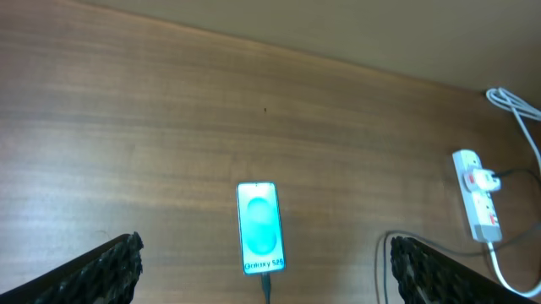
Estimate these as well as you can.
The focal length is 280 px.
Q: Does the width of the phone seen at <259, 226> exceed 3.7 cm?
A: Yes.
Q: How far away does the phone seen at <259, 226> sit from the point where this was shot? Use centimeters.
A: 46 cm.
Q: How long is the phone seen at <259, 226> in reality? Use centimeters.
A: 15 cm.
